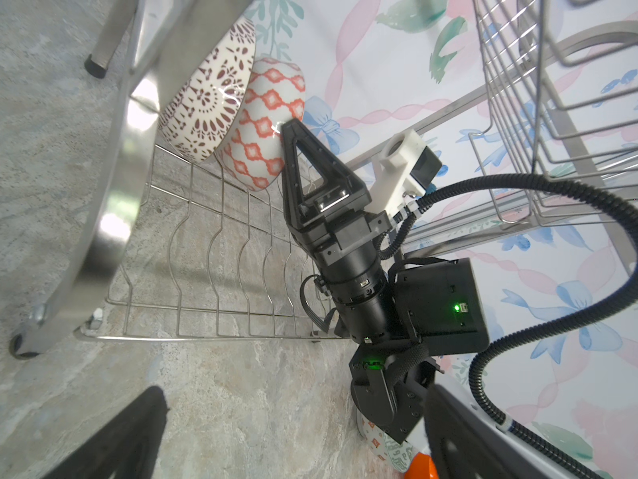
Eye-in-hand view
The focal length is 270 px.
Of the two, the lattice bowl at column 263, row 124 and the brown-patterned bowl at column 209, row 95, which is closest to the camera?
the brown-patterned bowl

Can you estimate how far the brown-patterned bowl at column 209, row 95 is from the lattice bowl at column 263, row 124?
around 4.8 cm

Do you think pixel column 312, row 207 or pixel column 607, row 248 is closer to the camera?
pixel column 312, row 207

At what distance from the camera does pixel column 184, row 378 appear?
around 22.2 cm

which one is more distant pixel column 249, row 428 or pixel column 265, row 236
pixel column 265, row 236

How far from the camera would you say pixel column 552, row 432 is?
around 60.6 cm

